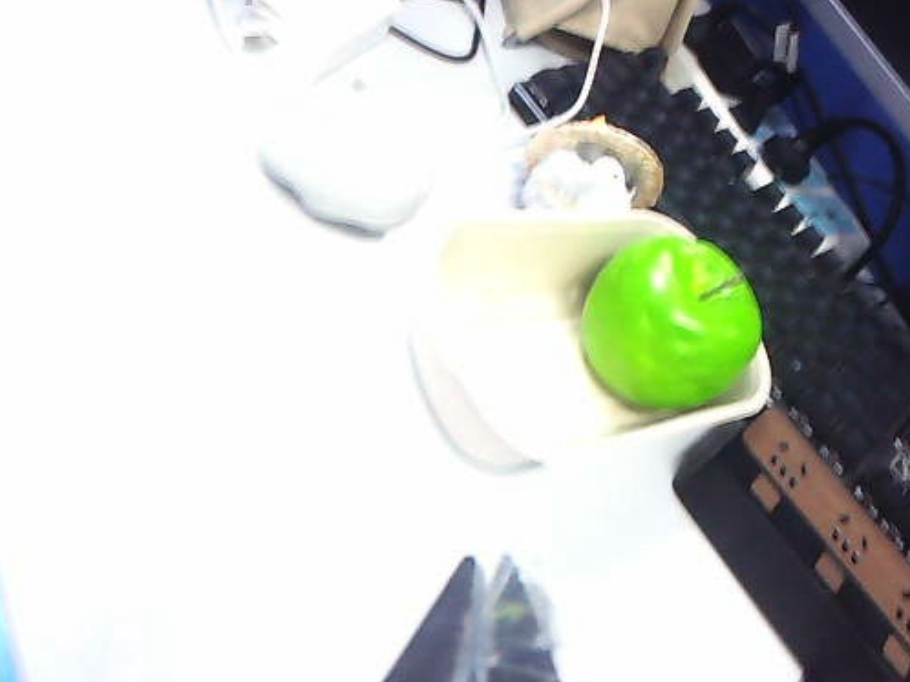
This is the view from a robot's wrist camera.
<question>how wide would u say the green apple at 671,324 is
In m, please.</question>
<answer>0.083 meters</answer>
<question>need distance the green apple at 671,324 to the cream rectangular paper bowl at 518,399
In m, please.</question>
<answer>0.075 meters</answer>
